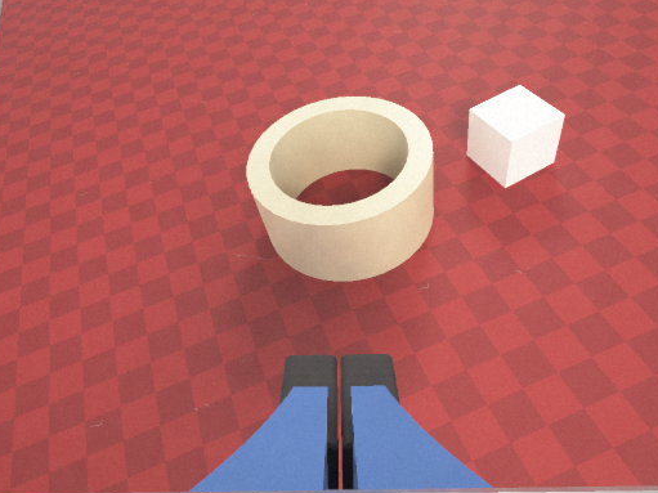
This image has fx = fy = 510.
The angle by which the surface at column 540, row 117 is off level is 1 deg.
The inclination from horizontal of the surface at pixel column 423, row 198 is 90 deg.
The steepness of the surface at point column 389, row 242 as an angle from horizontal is 90 deg.
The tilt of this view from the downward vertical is 39 deg.
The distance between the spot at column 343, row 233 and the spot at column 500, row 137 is 4.3 inches.
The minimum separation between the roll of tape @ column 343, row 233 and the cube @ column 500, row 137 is 1.4 inches.
